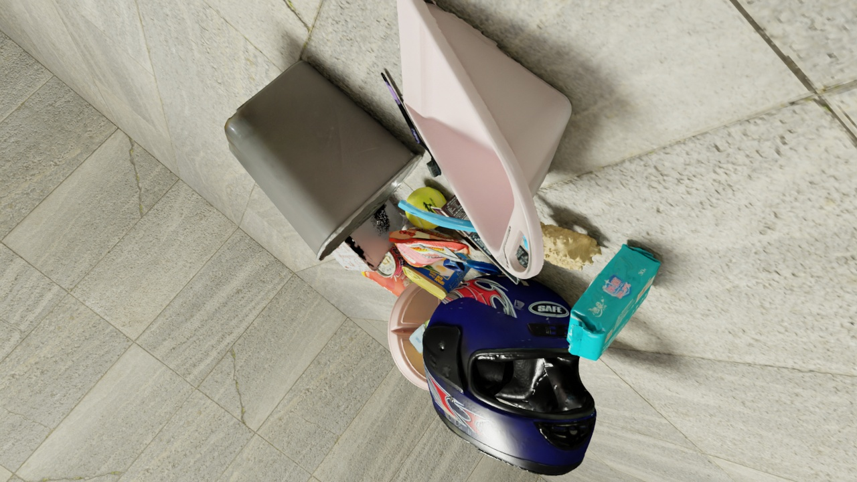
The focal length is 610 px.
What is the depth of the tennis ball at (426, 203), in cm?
94.1
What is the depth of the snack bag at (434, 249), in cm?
100.1
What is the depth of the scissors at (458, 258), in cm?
90.2
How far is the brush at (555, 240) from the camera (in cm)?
74.6
